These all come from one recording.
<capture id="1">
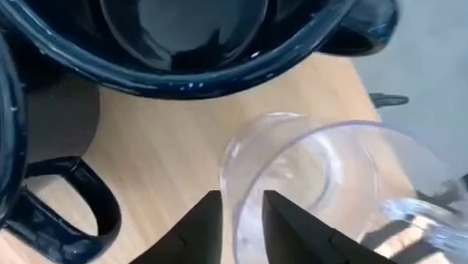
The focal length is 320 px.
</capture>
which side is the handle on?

right

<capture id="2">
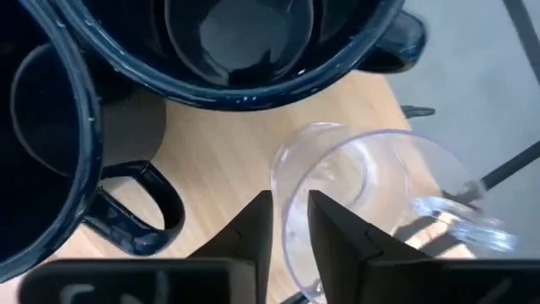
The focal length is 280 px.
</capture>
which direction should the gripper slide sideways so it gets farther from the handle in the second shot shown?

left

